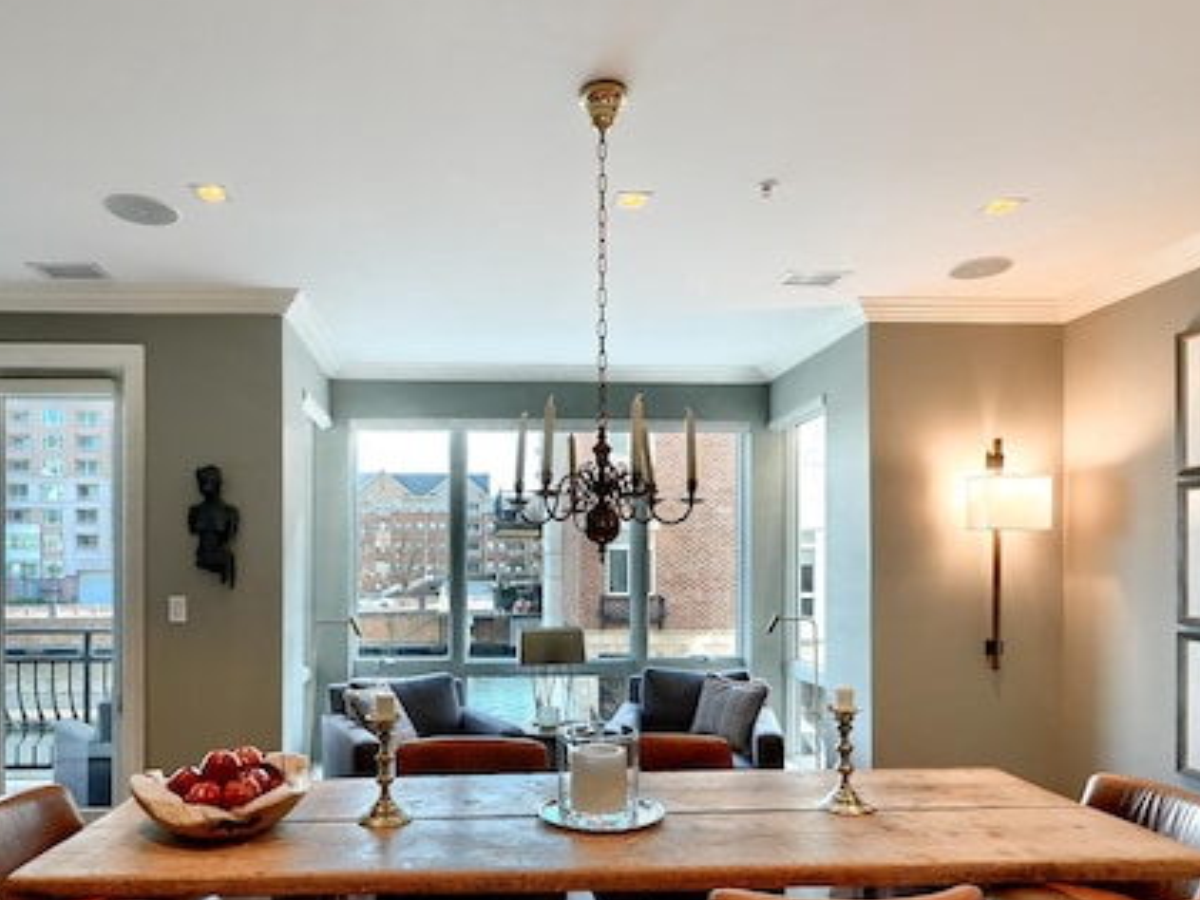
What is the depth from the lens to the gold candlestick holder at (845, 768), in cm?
216.2
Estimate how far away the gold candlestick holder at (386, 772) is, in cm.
211.5
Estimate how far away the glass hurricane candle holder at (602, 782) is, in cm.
204.5
